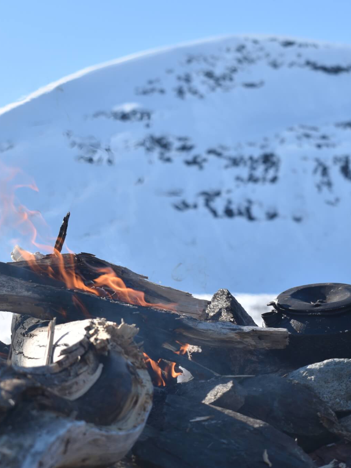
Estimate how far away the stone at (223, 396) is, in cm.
409.8
